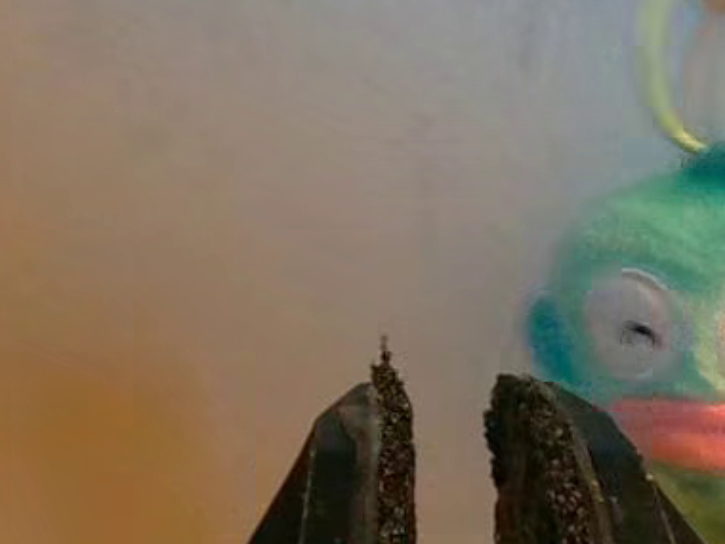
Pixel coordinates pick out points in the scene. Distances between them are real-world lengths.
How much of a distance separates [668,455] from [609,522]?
6.7cm

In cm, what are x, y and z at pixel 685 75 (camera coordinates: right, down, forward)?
(6.2, -3.8, 14.9)

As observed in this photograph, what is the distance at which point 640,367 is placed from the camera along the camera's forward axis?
139 millimetres

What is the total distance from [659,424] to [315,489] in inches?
3.15

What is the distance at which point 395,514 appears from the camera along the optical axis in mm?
80

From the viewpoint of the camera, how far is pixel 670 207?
0.134 metres

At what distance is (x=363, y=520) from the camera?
0.078 m

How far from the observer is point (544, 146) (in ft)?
0.562

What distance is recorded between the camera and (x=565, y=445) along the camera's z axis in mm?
88

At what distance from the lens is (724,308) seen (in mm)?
128

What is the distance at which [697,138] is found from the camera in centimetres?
15.1

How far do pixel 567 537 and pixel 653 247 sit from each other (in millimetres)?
73

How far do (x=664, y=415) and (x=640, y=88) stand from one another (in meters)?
0.065

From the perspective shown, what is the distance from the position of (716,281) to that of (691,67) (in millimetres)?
45

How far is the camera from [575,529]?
0.077 meters

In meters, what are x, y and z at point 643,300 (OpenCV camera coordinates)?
(0.050, 0.005, 0.136)

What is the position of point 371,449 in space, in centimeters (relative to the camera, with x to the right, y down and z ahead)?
(0.1, 2.0, 8.7)

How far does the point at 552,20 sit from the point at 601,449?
104mm
